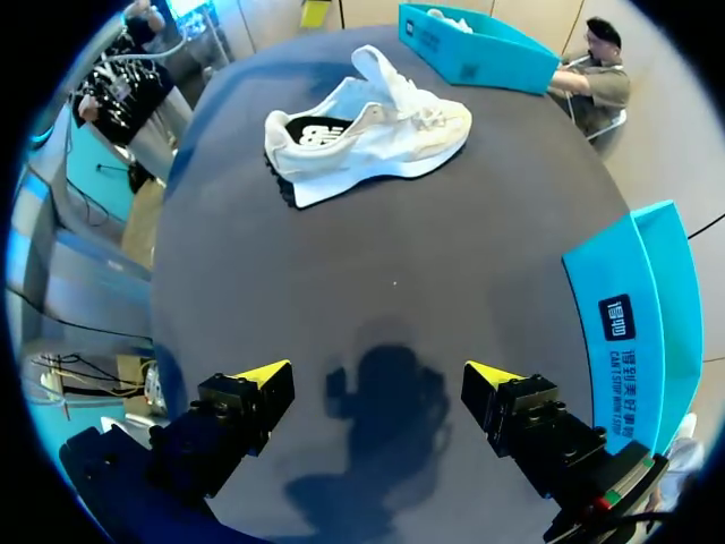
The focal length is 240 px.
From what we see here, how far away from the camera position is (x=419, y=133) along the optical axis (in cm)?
25.2

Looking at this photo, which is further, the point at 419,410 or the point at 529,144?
the point at 529,144

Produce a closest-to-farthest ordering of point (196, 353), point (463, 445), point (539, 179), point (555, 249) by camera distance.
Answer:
point (463, 445)
point (196, 353)
point (555, 249)
point (539, 179)

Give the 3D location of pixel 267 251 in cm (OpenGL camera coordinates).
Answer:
(-14.1, 3.5, -28.0)

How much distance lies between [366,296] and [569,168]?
44.7 centimetres

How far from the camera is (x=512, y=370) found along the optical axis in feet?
0.775

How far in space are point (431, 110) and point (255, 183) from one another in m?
0.271

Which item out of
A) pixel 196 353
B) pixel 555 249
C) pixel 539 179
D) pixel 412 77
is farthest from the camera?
pixel 412 77

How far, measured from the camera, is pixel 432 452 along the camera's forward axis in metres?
0.216

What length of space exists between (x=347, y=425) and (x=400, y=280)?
0.578 ft

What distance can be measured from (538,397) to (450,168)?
0.317m

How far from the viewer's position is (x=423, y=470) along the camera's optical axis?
8.25 inches

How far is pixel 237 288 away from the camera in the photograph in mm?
268

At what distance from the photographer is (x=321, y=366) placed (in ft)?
0.803

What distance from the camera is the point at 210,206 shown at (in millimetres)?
303

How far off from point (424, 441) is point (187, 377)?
0.328m

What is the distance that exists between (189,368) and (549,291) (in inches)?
19.98

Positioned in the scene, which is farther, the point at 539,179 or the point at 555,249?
the point at 539,179

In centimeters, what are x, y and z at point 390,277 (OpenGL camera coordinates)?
(1.3, 0.2, -26.8)

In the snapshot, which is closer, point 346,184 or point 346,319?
point 346,319

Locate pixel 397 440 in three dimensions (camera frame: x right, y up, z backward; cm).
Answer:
(2.0, -18.0, -22.2)

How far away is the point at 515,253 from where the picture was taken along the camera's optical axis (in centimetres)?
27.2

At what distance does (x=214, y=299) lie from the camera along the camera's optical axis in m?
0.265
